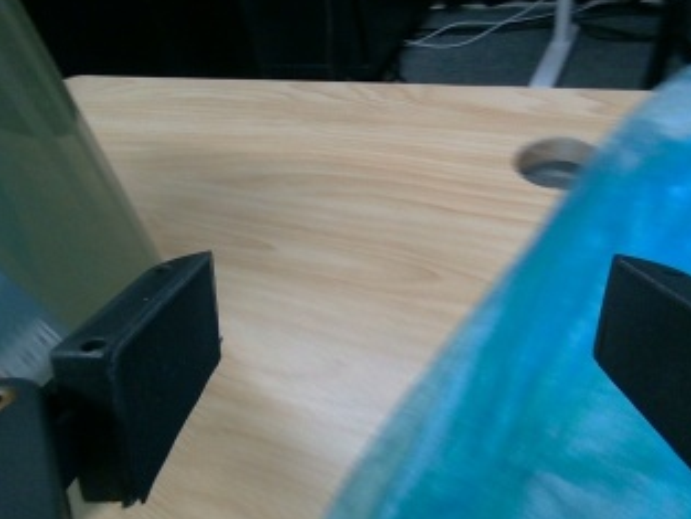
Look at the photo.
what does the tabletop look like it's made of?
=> it looks like light wood or a wood-grain laminate.
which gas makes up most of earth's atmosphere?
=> nitrogen
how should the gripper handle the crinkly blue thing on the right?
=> pinch a loose fold of it gently and lift slowly so it doesn't snag or tear.
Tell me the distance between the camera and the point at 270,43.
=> ~58.2 inches.
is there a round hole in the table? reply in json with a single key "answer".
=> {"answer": "yes"}
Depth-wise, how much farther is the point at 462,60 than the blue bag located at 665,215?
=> ~55.6 inches.
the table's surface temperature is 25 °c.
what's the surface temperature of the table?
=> 25 °c
